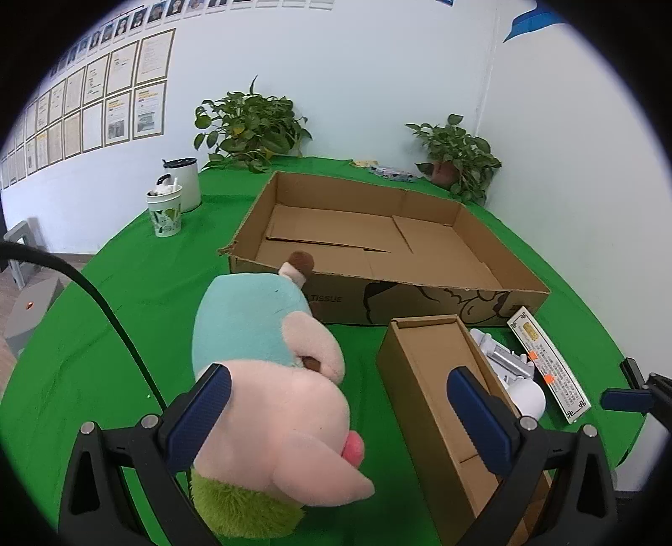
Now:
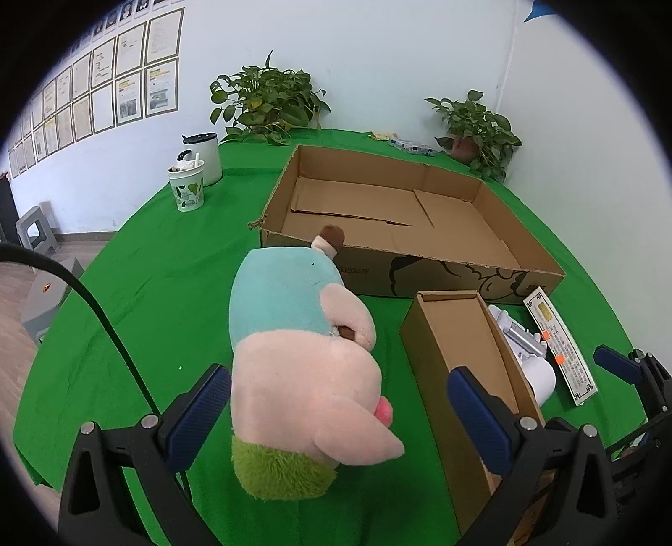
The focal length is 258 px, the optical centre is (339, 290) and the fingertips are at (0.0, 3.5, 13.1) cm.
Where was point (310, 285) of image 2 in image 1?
[272, 313]
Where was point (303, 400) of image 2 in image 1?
[261, 436]
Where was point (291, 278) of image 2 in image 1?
[254, 306]
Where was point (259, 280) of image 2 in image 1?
[222, 308]
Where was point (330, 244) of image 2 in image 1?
[299, 271]
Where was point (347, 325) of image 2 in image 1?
[312, 355]
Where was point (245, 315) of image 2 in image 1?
[206, 344]
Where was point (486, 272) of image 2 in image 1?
[466, 295]
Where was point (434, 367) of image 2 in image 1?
[412, 397]
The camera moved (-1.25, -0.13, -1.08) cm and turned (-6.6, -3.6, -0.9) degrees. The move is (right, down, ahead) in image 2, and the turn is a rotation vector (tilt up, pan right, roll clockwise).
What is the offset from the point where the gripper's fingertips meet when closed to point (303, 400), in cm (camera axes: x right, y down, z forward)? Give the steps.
Same point in image 1: (261, 436)
Lens distortion: too large to triangulate
Depth ≈ 11.7 cm
Right of the camera ≈ -1.8 cm
Down from the camera ≈ 5.4 cm
From the fingertips = (right, down, depth) − fingertips = (-1.8, 5.4, 11.7) − (0.0, 3.5, 13.1) = (-1.8, 1.9, -1.4) cm
Would the fingertips close on that exact spot? maybe
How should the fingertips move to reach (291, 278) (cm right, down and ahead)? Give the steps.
Same point in image 1: (254, 306)
Lens distortion: too large to triangulate
Depth ≈ 16.4 cm
Right of the camera = (x − centre x) × depth ÷ focal length = (291 − 339) × 16.4 ÷ 258 = -3.1 cm
Down from the camera = (y − centre y) × depth ÷ focal length = (278 − 290) × 16.4 ÷ 258 = -0.8 cm
From the fingertips = (right, down, depth) − fingertips = (-3.1, -0.8, 16.4) − (0.0, 3.5, 13.1) = (-3.1, -4.3, 3.3) cm
Would the fingertips close on that exact spot? no
